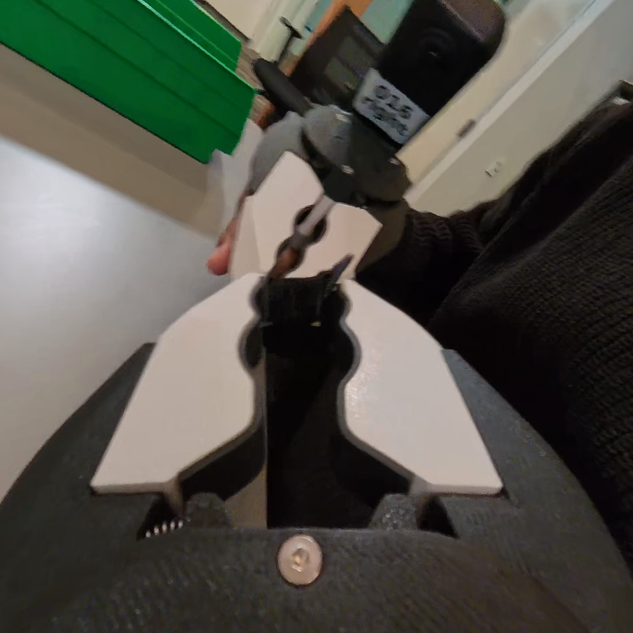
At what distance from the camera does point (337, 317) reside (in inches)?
5.02

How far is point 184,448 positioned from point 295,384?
0.711 feet

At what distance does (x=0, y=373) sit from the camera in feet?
0.520

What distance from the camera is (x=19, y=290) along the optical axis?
186 millimetres

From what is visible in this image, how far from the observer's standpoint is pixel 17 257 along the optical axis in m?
0.197

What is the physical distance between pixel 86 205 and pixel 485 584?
300mm

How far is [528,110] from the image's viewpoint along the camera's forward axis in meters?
2.660

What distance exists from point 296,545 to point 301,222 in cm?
16.0

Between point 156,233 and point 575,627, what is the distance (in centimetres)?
30.8

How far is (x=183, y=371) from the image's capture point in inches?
3.37

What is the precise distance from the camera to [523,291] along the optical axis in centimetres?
24.7

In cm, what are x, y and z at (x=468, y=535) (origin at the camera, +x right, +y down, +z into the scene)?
(2.3, 3.3, 5.8)

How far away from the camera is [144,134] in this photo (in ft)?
1.236

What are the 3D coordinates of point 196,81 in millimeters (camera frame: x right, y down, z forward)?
(-118, -230, 352)

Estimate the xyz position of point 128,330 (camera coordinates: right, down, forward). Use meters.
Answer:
(-0.111, 0.007, 0.215)

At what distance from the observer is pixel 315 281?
0.460ft

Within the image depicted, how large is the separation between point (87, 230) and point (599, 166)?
14.24 inches
